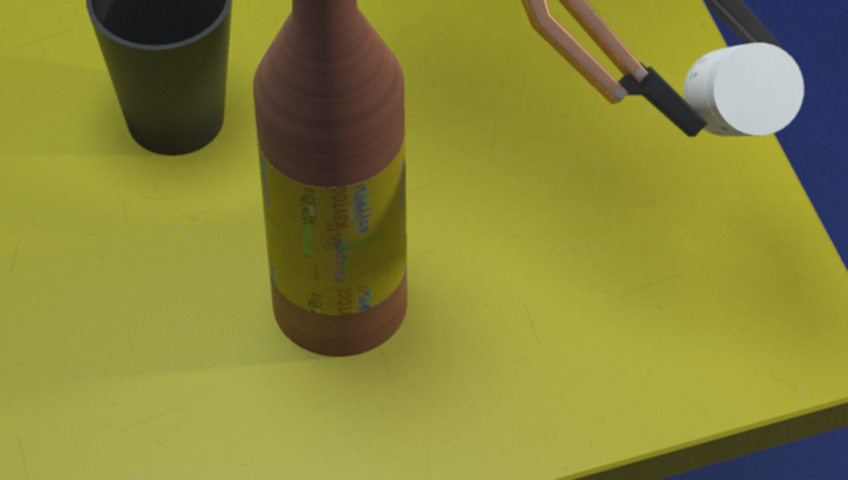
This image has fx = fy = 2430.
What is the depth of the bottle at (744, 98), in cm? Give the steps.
Actual span ≈ 4.5 cm
Edges: (736, 46), (751, 135)
Span in pixels = √((751 − 736)² + (135 − 46)²) = 90 px
Depth = focal length × actual span / span in pixels = 2430 × 4.5 / 90 = 121.5 cm
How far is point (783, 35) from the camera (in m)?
2.321
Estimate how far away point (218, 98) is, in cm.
140.6
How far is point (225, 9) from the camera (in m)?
1.352
